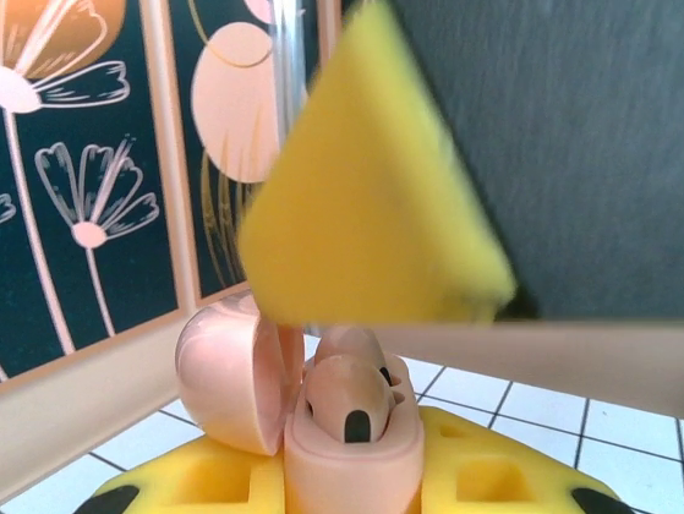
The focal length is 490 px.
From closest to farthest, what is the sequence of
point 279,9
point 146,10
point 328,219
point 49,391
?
point 328,219, point 49,391, point 146,10, point 279,9

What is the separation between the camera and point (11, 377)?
1.706ft

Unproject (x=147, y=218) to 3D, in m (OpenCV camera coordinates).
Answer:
(-0.260, -0.051, 0.647)

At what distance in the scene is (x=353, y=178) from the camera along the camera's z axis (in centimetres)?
5.1

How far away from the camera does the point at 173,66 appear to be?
657 mm

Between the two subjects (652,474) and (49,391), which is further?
(49,391)

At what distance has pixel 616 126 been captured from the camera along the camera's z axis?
0.042 metres

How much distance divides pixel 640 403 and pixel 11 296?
807mm

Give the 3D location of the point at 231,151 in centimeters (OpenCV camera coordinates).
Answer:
(-17.4, -16.8, 76.8)

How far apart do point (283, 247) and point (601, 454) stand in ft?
1.960

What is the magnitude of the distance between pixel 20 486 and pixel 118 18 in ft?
1.783

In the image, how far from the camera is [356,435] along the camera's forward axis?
6.5 cm

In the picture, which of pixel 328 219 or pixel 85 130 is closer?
pixel 328 219

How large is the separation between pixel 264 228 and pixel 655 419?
2.265 feet

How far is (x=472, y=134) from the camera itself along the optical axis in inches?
1.73

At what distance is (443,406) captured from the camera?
63.7cm

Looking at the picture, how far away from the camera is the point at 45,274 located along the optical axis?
1.774ft
